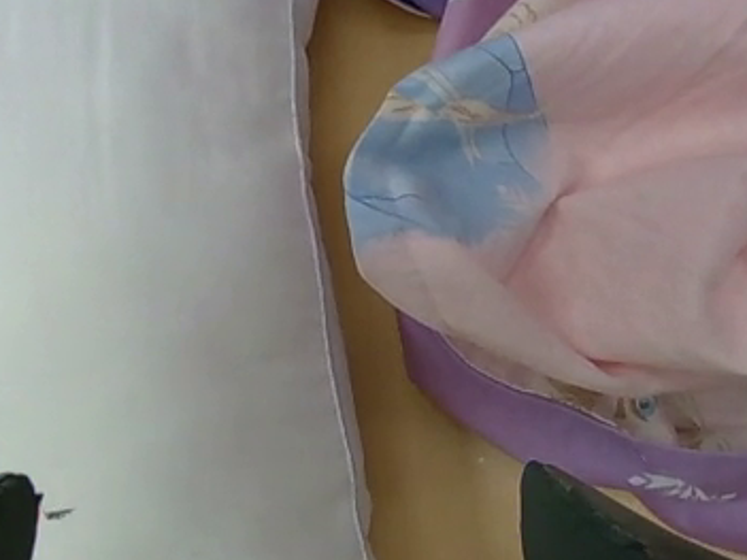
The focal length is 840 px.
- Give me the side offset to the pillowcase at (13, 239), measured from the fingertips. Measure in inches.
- left: 3.5 in
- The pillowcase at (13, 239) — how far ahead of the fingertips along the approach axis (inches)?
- 5.0 in
